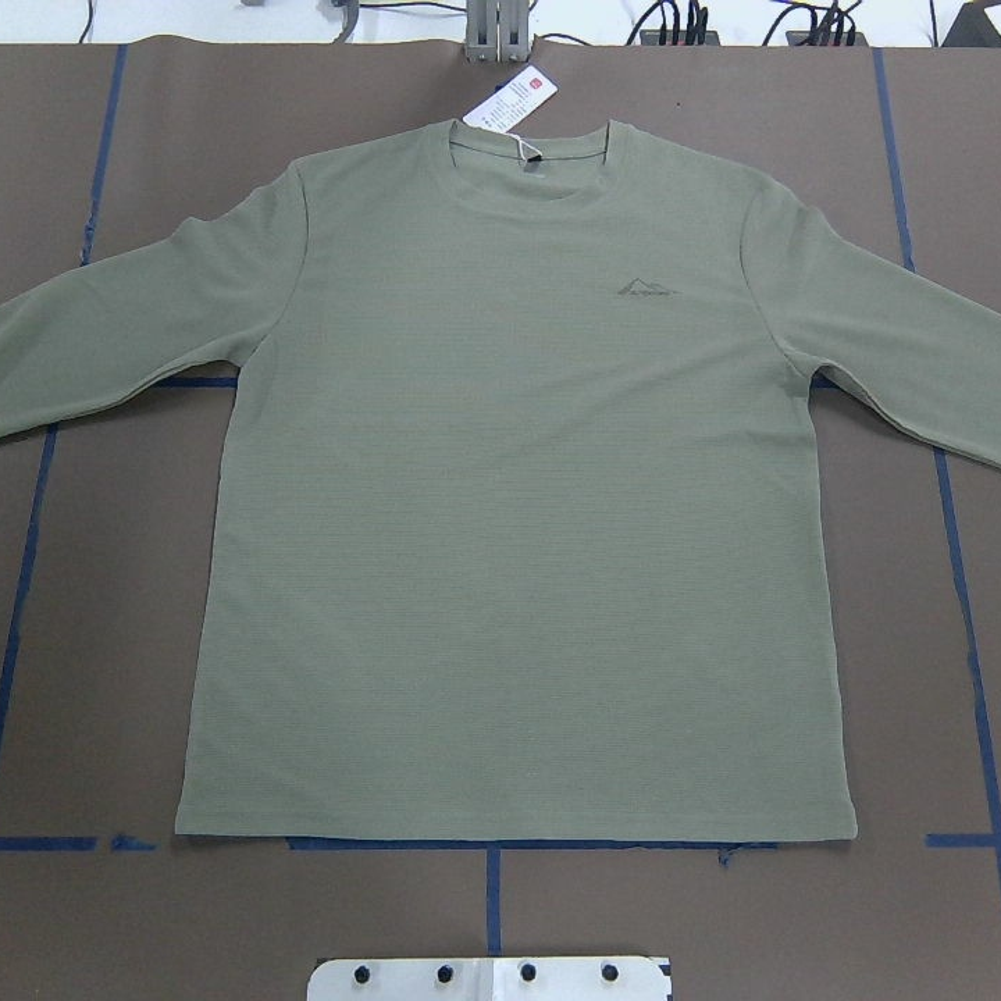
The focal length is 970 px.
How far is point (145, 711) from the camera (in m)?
0.789
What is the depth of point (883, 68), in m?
1.034
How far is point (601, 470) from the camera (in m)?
0.864
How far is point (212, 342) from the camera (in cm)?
88.8
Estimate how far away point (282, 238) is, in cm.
94.5
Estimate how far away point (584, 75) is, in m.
1.030
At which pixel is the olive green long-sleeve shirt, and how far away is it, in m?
(516, 530), 0.850 m
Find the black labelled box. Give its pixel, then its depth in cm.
(976, 24), 111.2 cm
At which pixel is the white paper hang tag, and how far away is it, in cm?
(522, 93), 101.9 cm
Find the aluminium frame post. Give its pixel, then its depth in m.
(497, 29), 0.990 m
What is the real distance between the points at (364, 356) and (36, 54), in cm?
51.4
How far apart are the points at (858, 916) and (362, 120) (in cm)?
86.9
